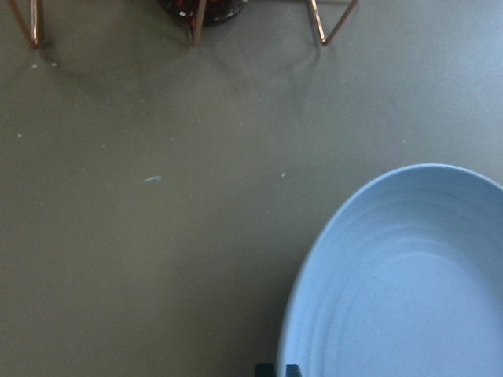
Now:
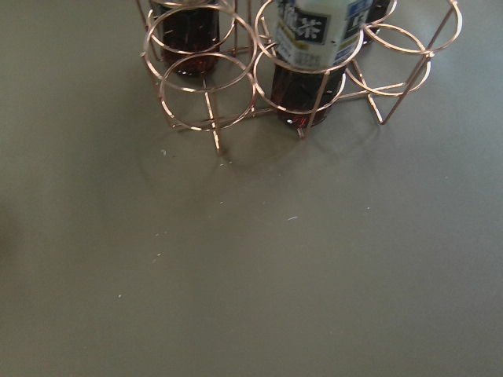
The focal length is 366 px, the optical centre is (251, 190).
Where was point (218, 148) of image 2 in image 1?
[34, 35]
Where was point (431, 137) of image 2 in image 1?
[391, 78]
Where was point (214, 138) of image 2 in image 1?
[30, 17]
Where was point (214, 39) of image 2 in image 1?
out of view
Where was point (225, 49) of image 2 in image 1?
out of view
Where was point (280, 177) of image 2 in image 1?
[143, 103]
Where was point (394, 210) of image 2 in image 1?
[324, 181]
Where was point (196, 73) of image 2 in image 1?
out of view
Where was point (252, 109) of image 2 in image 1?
out of view
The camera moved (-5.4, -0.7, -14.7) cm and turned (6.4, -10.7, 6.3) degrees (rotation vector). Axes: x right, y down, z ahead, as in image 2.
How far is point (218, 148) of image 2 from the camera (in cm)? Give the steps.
Same point in image 1: (34, 35)
Lens distortion: small
With the camera's turn undone = (34, 35) rotated by (-6.4, 10.7, -6.3) degrees = (112, 110)
Shift in x = 112 − 218 = -106 px
Pixels from centre = 112 − 251 = -139 px
Depth = (focal length × move right − pixels from centre × move ahead) ÷ shift = (366 × (-5.4) − (-139) × (-14.7)) ÷ (-106) = (-1976.4 − 2043.3) ÷ (-106) = -4019.7 ÷ (-106) = 37.9 cm
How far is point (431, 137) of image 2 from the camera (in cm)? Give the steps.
Same point in image 1: (391, 78)
Lens distortion: small
With the camera's turn undone = (391, 78) rotated by (-6.4, 10.7, -6.3) degrees = (458, 94)
Shift in y = 94 − 137 = -43 px
Pixels from centre = 94 − 190 = -96 px
Depth = (focal length × move down − pixels from centre × move ahead) ÷ shift = (366 × (-0.7) − (-96) × (-14.7)) ÷ (-43) = (-256.2 − 1411.2) ÷ (-43) = -1667.4 ÷ (-43) = 38.8 cm
